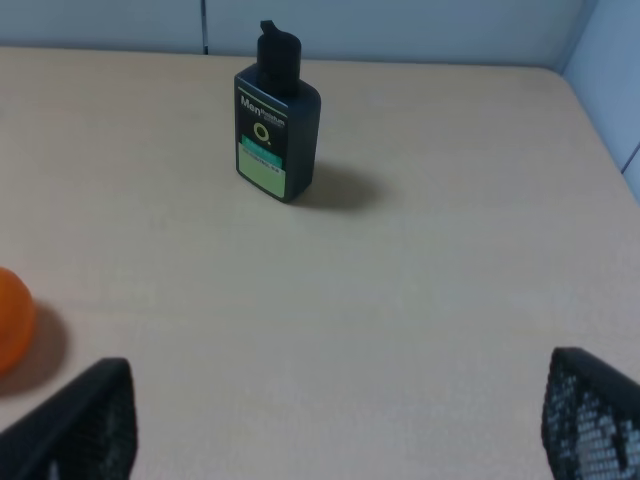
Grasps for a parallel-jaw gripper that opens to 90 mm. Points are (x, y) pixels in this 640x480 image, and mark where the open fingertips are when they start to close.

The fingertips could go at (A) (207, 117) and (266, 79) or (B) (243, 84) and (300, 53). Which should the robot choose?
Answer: B

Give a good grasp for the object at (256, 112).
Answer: [[241, 51], [321, 81]]

